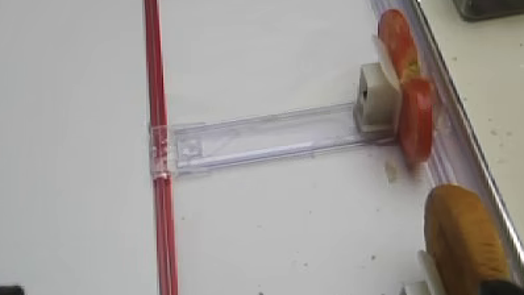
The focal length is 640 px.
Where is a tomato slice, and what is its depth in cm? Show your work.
Position in the image: (418, 91)
Endpoints: (414, 165), (417, 78)
Size in the image = sqrt((417 - 414)^2 + (165 - 78)^2) = 87 px
True size ≈ 4.8 cm
Distance = focal length * true size / size in the image = 640 * 4.8 / 87 = 35.3 cm
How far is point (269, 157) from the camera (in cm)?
40.2
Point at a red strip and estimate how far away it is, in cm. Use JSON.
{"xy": [162, 186], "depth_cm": 39.6}
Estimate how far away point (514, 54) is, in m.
0.428
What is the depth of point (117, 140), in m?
0.419
